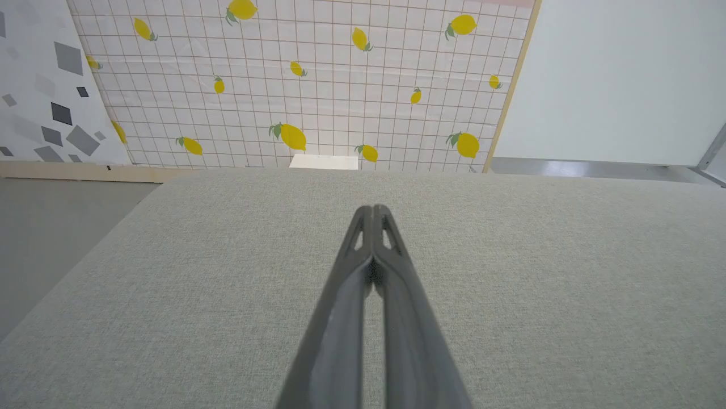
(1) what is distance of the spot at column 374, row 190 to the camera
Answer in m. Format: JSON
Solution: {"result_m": 0.386}
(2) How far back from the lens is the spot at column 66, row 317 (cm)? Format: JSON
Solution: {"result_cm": 21.7}
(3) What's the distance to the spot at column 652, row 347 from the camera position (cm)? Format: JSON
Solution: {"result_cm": 20.7}
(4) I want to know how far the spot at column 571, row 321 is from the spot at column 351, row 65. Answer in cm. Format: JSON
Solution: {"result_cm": 77.0}
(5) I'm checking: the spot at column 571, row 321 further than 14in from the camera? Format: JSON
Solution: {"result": false}
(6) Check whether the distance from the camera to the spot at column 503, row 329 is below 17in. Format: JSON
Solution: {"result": true}
